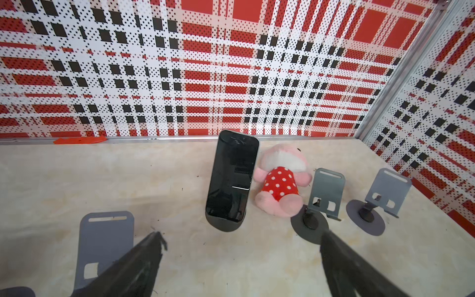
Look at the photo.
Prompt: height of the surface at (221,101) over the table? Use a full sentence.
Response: Relative to the table, the height of the surface at (221,101) is 4 inches.

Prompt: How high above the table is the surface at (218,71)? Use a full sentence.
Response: The surface at (218,71) is 7 inches above the table.

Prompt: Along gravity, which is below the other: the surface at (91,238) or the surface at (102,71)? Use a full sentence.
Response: The one that's lower is the surface at (91,238).

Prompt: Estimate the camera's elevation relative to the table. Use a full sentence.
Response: The camera is 13 inches above the table.

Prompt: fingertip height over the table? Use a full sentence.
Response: To bring its tips level with the table, the hand must descend 9 inches.

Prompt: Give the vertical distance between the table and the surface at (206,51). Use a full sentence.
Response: Measured up from the table, the surface at (206,51) is at 9 inches.

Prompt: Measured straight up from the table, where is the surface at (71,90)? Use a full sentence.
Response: Measured up from the table, the surface at (71,90) is at 4 inches.

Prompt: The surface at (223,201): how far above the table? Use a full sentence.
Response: Relative to the table, the height of the surface at (223,201) is 3 inches.

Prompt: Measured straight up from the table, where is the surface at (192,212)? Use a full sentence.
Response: The surface at (192,212) is 0 inches above the table.

